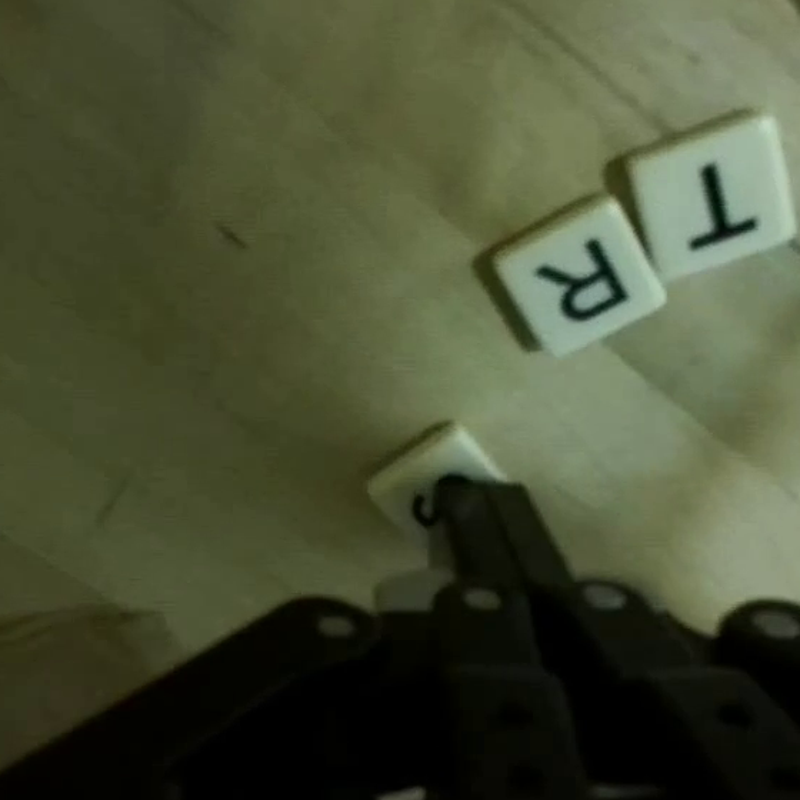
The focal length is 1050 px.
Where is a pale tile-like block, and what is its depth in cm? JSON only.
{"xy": [713, 193], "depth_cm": 14.1}
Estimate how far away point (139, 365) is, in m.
0.17
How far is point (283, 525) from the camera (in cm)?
18.3
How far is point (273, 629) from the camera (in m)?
0.12
